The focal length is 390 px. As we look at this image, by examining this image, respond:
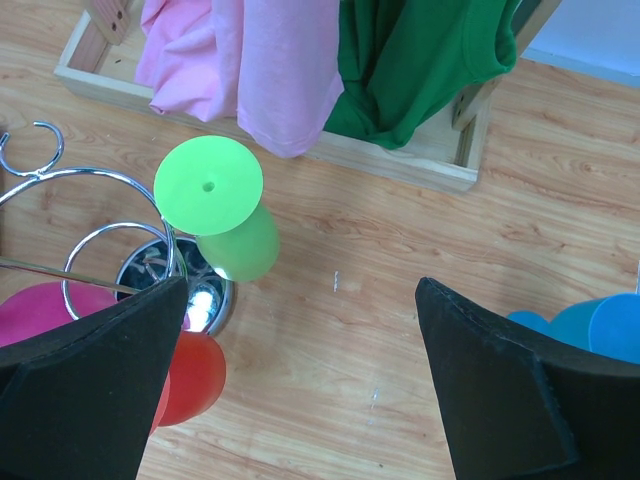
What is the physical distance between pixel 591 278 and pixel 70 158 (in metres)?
0.721

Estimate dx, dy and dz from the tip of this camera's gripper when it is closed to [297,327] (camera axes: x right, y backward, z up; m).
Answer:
(-0.018, -0.334, -0.092)

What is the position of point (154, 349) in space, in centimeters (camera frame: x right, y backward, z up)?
(-5.1, -12.0, -3.5)

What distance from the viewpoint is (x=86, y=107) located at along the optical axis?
55.6 centimetres

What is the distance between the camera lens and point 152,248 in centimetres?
48.6

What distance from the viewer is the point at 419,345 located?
1.573 ft

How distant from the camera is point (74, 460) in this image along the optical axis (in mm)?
82

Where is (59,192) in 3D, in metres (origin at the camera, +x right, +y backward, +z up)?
(-0.350, -0.523, 0.061)

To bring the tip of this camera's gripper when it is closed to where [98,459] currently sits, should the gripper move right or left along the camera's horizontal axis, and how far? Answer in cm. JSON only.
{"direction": "left", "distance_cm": 4.5}

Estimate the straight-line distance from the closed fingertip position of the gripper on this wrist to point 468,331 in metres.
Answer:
0.067

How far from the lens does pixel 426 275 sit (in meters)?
0.501

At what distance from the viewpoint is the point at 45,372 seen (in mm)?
72

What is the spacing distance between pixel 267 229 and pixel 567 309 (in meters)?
0.301

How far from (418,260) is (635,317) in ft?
0.741

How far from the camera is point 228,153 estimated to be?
0.279m

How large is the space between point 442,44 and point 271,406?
0.417 meters

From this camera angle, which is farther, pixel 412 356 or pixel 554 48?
pixel 554 48

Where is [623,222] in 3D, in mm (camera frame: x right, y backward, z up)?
(416, -522, 20)

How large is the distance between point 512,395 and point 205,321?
430 millimetres

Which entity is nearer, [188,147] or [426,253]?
[188,147]

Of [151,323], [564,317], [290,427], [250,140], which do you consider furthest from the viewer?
[250,140]

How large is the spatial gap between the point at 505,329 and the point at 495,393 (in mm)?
16

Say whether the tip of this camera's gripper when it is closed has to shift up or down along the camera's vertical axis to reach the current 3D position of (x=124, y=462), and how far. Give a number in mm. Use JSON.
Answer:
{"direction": "down", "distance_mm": 40}

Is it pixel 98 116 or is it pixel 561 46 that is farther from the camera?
pixel 561 46

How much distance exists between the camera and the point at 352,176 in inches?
21.04

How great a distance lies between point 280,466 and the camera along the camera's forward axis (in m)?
0.443

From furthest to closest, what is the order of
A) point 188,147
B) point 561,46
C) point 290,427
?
1. point 561,46
2. point 290,427
3. point 188,147
